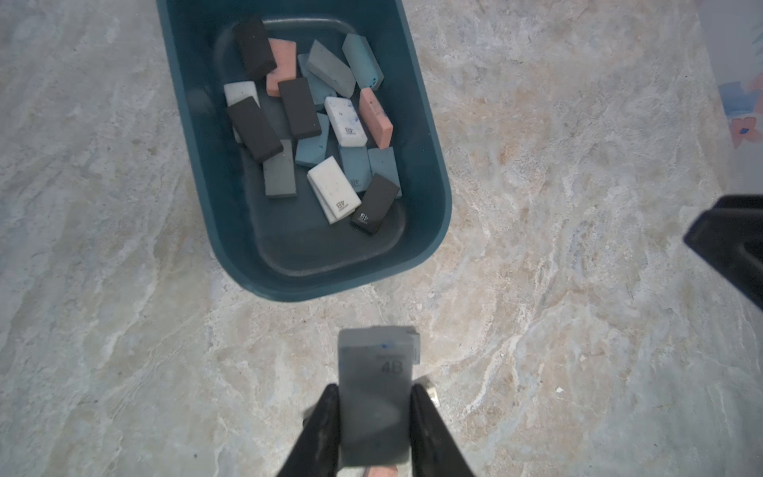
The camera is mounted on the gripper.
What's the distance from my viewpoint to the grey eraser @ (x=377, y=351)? 9 cm or so.
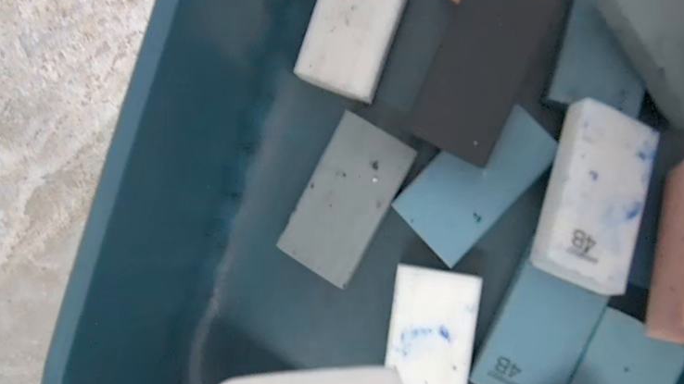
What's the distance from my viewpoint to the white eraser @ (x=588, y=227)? 16 cm or so.
